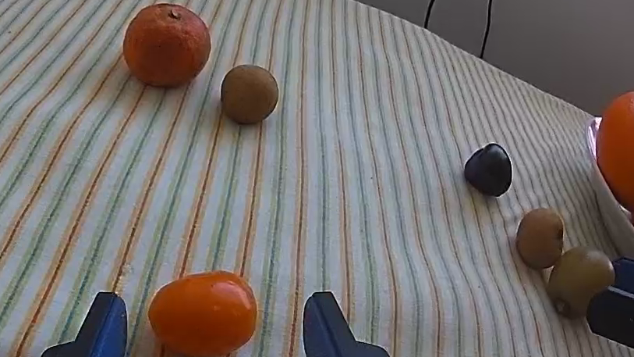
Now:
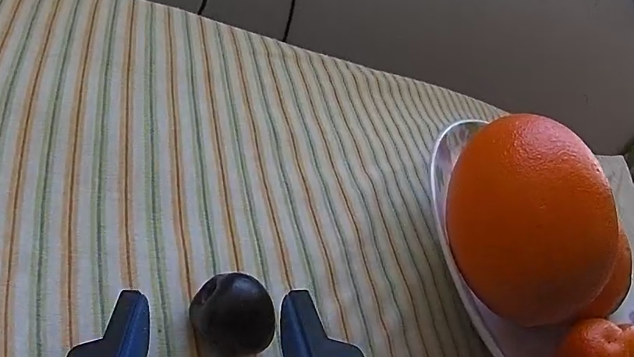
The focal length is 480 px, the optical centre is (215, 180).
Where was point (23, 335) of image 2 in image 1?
[384, 159]
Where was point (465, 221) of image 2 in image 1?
[606, 145]
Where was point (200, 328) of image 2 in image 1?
[474, 173]
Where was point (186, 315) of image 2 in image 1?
[462, 175]
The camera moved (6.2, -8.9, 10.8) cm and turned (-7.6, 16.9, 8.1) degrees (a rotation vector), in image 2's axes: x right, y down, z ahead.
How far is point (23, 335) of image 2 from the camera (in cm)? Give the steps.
In image 1: (384, 159)
Lens distortion: too large to triangulate
Depth ≈ 11.9 cm
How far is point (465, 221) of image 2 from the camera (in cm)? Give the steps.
In image 1: (606, 145)
Lens distortion: too large to triangulate
Depth ≈ 14.1 cm
